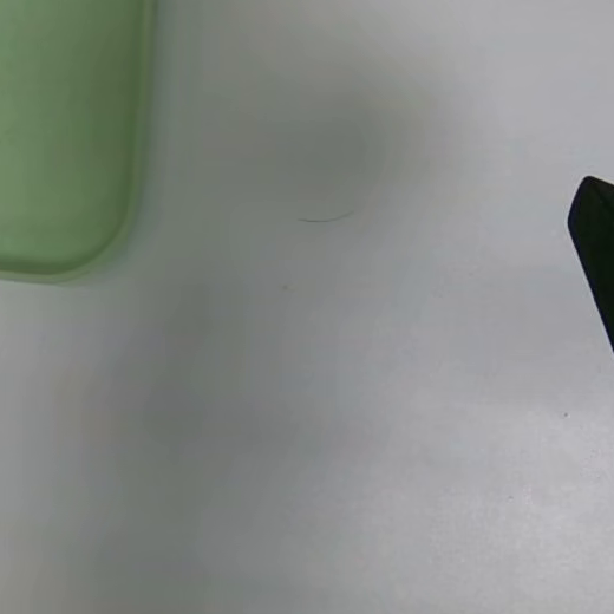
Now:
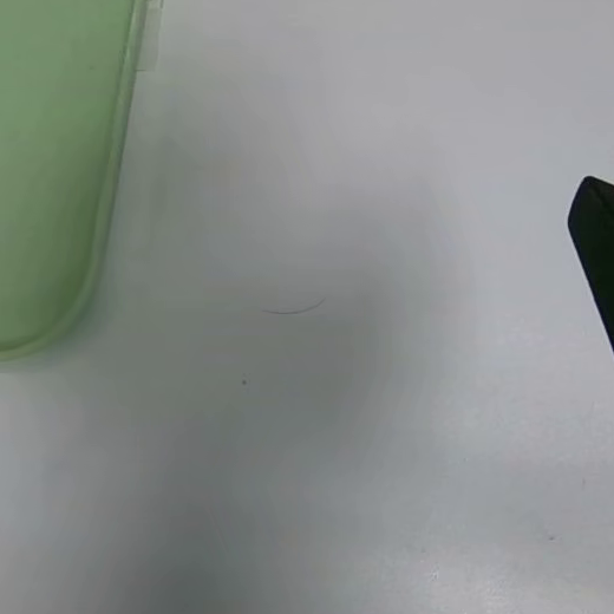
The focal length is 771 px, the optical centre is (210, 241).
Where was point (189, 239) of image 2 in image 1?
[223, 156]
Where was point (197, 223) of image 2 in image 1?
[230, 140]
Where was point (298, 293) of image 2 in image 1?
[329, 206]
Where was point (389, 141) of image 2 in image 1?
[417, 46]
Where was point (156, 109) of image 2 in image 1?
[181, 22]
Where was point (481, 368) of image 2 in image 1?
[503, 272]
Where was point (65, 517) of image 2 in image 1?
[131, 413]
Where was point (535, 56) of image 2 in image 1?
out of view
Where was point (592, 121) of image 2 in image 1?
out of view
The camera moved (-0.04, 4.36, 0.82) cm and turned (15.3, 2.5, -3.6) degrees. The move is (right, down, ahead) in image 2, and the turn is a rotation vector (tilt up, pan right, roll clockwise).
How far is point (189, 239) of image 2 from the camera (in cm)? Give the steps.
Match in image 1: (223, 156)
Lens distortion: small
Without the rotation = (223, 156) rotated by (-15.3, -2.5, 3.6) degrees = (188, 363)
Parallax in y = 363 − 239 = 124 px
Pixels from centre = 363 − 241 = 122 px
Depth = (focal length × move down − pixels from centre × move ahead) ÷ parallax = (771 × 4.36 − 122 × 0.82) ÷ 124 = (3361.56 − 100.04) ÷ 124 = 3261.52 ÷ 124 = 26.3 cm
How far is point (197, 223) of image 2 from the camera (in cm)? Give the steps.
Match in image 1: (230, 140)
Lens distortion: small
Without the rotation = (230, 140) rotated by (-15.3, -2.5, 3.6) degrees = (196, 347)
Parallax in y = 347 − 223 = 124 px
Pixels from centre = 347 − 241 = 106 px
Depth = (focal length × move down − pixels from centre × move ahead) ÷ parallax = (771 × 4.36 − 106 × 0.82) ÷ 124 = (3361.56 − 86.92) ÷ 124 = 3274.64 ÷ 124 = 26.4 cm
